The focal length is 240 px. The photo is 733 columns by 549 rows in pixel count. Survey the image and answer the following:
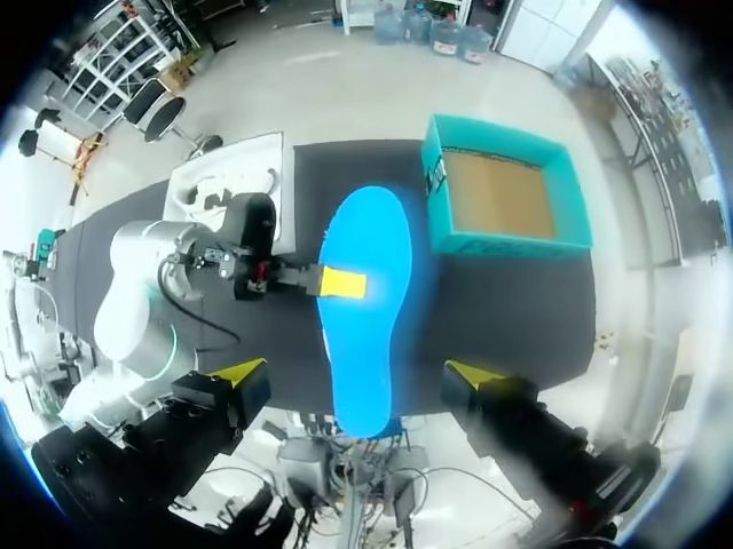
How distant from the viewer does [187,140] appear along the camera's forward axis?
1289mm

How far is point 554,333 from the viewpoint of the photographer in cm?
50.2

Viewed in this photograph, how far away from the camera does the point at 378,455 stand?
104.8cm

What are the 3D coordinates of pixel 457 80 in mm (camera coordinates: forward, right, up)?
(1400, 825, 1656)

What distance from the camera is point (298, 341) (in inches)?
21.44

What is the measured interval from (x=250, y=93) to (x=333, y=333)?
92.25 inches

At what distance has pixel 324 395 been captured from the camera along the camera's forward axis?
0.531m

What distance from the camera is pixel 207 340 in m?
0.560

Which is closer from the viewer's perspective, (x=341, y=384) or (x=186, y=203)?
(x=341, y=384)

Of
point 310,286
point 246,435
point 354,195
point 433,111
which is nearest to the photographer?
point 310,286

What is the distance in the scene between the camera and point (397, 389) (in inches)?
20.49

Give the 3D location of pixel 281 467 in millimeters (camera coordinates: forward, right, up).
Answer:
(921, -405, -985)

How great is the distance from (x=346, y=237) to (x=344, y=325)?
82 millimetres

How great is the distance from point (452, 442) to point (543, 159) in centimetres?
152.7

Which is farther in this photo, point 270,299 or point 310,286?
point 270,299

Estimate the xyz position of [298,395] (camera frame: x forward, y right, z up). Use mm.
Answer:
(535, -150, -290)

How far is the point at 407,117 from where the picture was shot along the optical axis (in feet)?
4.596

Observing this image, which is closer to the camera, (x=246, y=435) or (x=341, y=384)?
(x=341, y=384)

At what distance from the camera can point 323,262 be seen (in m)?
0.229

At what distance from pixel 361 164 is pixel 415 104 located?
1.343 m

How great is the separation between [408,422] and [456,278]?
992 mm

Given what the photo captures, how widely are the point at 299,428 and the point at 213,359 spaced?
2.761 ft

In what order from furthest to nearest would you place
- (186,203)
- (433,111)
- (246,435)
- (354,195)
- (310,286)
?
(433,111) > (246,435) > (186,203) > (354,195) > (310,286)
